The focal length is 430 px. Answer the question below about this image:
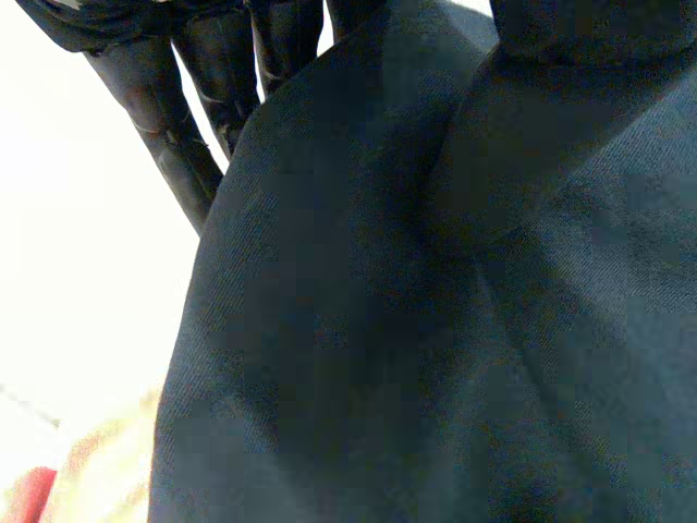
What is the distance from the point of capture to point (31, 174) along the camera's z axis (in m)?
0.532

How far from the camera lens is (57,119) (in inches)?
20.83

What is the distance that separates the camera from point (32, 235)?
55.1 centimetres

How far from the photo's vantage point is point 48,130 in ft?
1.733

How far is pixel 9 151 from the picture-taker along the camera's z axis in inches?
20.34

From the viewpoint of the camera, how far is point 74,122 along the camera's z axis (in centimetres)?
53.8
